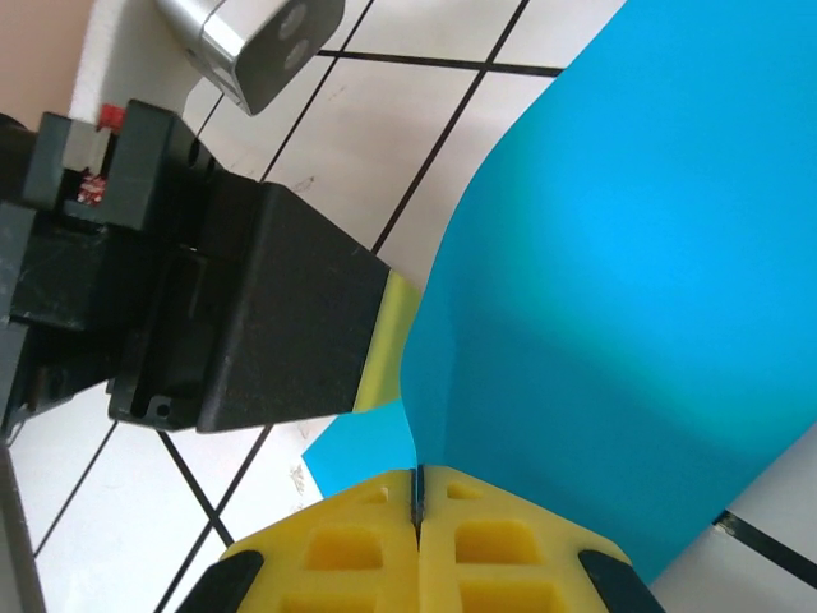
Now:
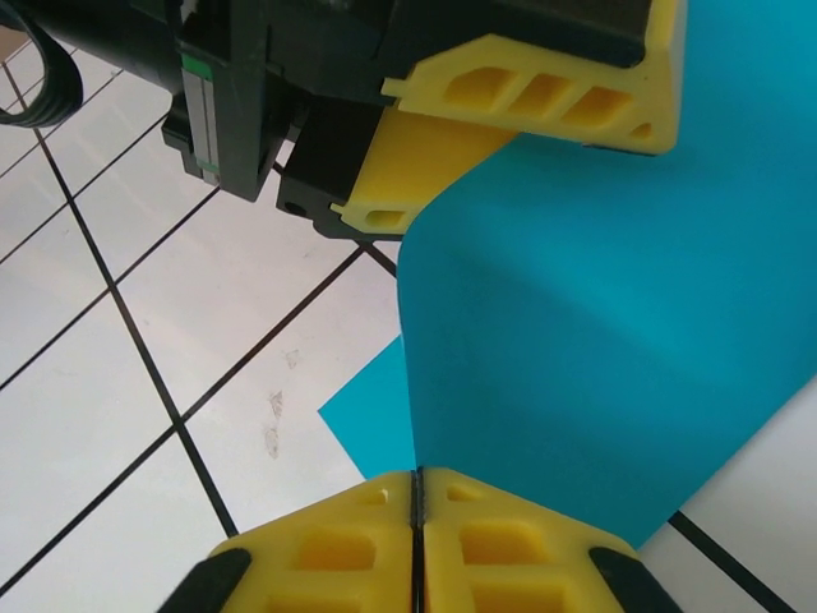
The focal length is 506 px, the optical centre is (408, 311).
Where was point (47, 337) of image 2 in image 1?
[91, 453]
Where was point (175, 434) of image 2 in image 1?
[213, 530]
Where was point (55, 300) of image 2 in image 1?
[92, 415]
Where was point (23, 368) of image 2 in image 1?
[77, 488]
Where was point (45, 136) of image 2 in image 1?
hidden
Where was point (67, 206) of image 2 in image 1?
hidden
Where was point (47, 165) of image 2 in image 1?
hidden
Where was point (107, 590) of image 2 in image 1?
out of view
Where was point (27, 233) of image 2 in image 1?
hidden
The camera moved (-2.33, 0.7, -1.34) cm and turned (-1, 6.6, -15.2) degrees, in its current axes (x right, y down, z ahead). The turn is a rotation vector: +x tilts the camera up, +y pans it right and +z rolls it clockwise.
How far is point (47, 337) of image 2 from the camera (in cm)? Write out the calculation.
Same point in image 1: (91, 453)
Lens distortion: small
Without the rotation = (91, 453) rotated by (1, -6.6, 15.2) degrees = (-23, 352)
Parallax in x = -23 - 47 = -70 px
Pixels from centre = -23 - 408 = -431 px
Depth = (focal length · move right - pixels from centre · move ahead) / parallax = (506 · (-2.33) - (-431) · (-1.34)) / (-70) = (-1178.98 - 577.54) / (-70) = -1756.52 / (-70) = 25.1 cm
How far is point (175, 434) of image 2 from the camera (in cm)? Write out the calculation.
Same point in image 1: (213, 530)
Lens distortion: small
Without the rotation = (213, 530) rotated by (1, -6.6, 15.2) degrees = (91, 463)
Parallax in x = 91 - 175 = -84 px
Pixels from centre = 91 - 408 = -317 px
Depth = (focal length · move right - pixels from centre · move ahead) / parallax = (506 · (-2.33) - (-317) · (-1.34)) / (-84) = (-1178.98 - 424.78) / (-84) = -1603.76 / (-84) = 19.1 cm
